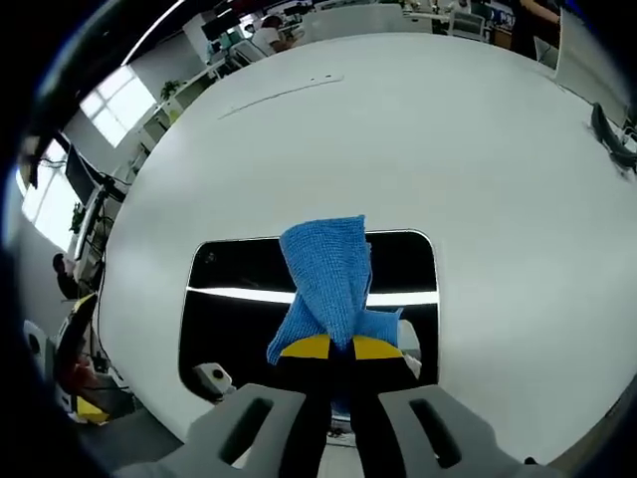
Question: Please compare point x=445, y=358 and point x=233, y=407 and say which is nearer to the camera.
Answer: point x=233, y=407

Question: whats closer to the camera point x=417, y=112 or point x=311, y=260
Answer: point x=311, y=260

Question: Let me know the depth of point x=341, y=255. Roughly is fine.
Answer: 11 centimeters

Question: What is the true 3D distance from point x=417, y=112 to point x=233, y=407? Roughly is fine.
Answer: 30 centimeters

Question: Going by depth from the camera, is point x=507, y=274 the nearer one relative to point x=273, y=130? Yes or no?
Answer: yes

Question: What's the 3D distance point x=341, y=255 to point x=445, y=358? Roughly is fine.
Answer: 10 centimeters

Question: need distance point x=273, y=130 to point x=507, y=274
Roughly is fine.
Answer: 31 centimeters

